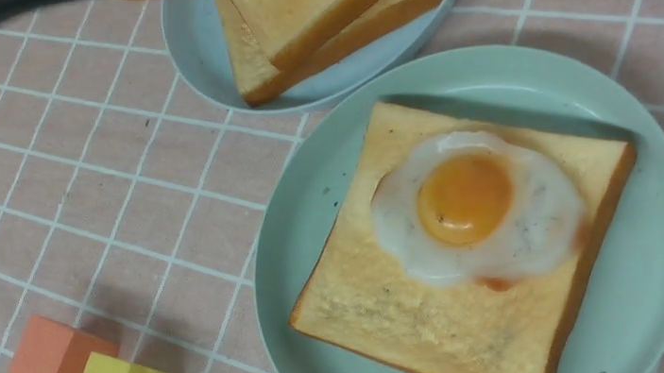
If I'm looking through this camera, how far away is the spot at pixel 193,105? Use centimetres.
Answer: 49 centimetres
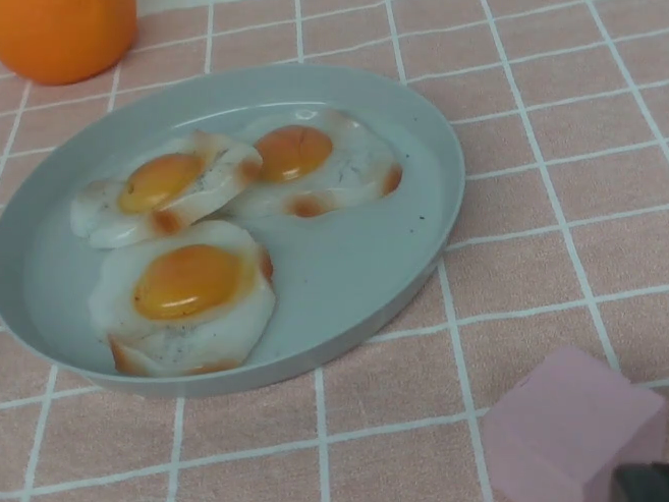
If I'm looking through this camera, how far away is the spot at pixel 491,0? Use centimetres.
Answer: 47 centimetres
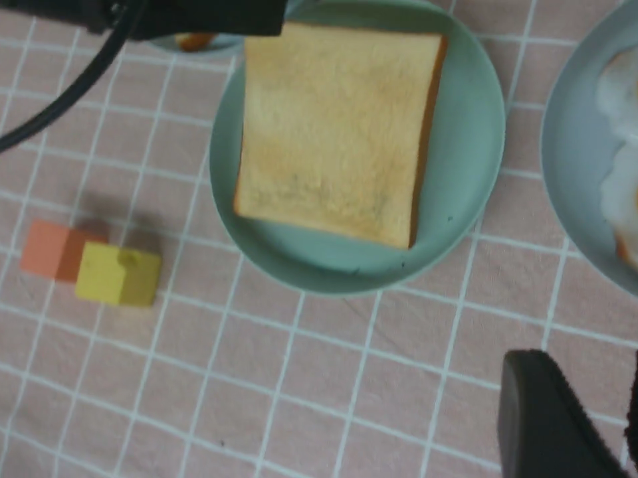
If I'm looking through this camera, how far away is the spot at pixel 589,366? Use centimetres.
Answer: 31 centimetres
